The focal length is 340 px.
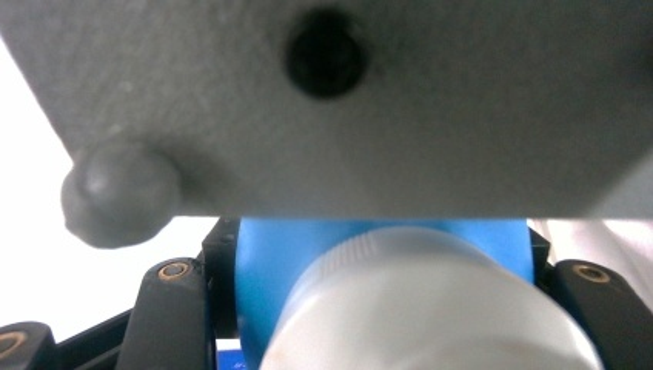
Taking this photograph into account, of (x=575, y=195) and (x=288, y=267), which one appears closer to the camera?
(x=575, y=195)

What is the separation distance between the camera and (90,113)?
44mm

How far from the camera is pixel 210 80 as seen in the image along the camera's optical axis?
42mm

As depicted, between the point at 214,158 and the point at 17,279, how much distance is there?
412 millimetres

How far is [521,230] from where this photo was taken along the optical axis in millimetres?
78

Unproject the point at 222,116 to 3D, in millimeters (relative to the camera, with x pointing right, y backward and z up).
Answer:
(-14, -44, 9)

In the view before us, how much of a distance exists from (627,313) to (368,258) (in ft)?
0.173

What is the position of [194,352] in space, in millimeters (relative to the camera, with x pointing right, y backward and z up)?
(-24, -60, -30)

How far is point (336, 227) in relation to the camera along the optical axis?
7.0 centimetres

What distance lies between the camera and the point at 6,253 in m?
0.323

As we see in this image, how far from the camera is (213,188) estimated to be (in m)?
0.050

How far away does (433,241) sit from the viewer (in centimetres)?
6.5

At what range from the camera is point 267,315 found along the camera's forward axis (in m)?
0.076

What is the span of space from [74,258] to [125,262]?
0.161 feet

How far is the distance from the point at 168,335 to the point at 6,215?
0.377 metres

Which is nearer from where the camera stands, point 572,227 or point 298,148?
point 298,148

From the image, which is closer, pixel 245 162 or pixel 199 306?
pixel 245 162

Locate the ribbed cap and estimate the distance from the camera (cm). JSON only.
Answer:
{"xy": [431, 307], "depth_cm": 5.1}
